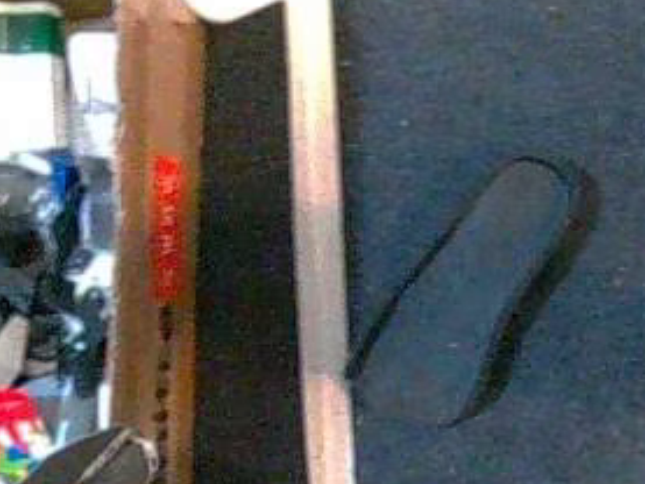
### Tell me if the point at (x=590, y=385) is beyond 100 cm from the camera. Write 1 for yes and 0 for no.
0

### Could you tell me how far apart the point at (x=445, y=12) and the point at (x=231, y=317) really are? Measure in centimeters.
27.9

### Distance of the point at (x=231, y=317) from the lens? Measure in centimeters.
71.8

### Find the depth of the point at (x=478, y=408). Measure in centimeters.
68.5

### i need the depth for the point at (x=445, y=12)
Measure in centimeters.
72.4

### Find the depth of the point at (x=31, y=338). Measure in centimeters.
68.7

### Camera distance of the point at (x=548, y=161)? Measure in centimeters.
69.2

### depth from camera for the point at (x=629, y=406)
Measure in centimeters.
66.9

